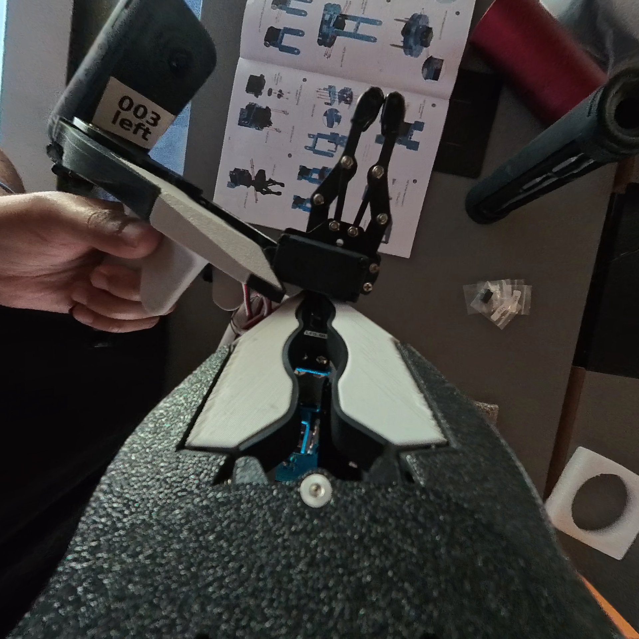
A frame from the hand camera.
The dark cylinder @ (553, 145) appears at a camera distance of 0.225 meters.
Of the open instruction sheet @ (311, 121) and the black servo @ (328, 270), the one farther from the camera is the open instruction sheet.
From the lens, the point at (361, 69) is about 0.352 meters away.
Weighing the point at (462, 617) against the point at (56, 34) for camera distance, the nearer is the point at (462, 617).
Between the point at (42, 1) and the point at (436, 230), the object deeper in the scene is the point at (42, 1).
